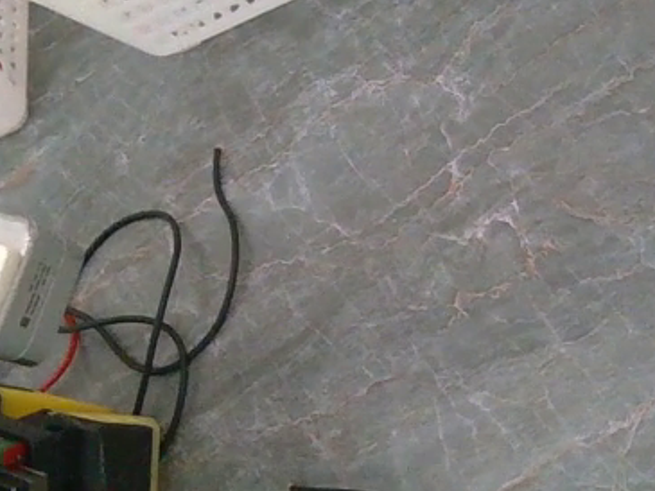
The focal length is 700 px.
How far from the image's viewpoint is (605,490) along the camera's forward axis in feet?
0.724

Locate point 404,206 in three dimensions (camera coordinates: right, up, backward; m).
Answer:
(0.032, 0.016, -0.291)

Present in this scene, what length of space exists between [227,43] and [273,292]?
14.5cm

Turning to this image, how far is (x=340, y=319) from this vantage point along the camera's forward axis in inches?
11.20

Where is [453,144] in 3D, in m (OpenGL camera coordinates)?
(0.053, 0.042, -0.293)

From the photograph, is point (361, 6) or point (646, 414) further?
point (361, 6)

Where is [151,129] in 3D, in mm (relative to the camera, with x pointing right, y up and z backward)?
(-90, 59, -369)

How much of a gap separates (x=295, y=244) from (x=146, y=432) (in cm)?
9.9

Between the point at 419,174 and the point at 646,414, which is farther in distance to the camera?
the point at 419,174

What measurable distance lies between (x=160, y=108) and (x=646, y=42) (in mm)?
236

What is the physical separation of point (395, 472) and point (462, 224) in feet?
0.324

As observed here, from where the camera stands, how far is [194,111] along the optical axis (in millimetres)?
361

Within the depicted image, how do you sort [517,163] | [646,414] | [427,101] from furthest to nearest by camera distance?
[427,101] → [517,163] → [646,414]

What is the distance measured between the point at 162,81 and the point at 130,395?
16.7 cm

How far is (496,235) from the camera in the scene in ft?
0.884

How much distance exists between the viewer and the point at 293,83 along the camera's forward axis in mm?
342

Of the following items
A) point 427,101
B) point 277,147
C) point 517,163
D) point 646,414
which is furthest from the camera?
point 277,147

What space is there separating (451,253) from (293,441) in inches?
3.79

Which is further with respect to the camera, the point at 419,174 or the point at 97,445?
the point at 419,174

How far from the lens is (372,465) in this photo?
25.6cm

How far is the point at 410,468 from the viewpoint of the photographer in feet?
0.820

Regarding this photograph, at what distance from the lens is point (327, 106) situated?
32.8 centimetres

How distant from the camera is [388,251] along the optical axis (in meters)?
0.287
